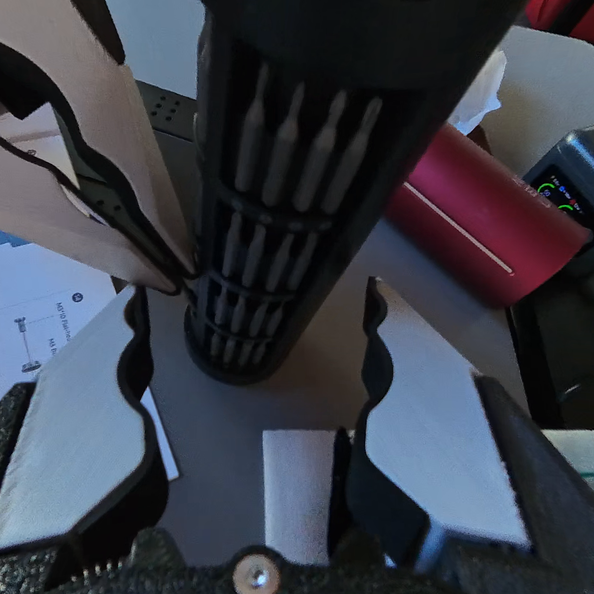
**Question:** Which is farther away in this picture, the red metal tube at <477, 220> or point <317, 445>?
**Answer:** the red metal tube at <477, 220>

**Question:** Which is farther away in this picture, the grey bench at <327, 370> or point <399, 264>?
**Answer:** point <399, 264>

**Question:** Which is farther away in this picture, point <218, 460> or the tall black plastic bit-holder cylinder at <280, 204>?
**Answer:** point <218, 460>

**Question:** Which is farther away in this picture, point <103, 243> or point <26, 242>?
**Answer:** point <26, 242>

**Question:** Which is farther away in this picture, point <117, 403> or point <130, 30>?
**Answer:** point <130, 30>

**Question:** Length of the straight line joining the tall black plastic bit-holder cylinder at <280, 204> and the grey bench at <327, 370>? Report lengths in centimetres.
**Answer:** 13.8 cm

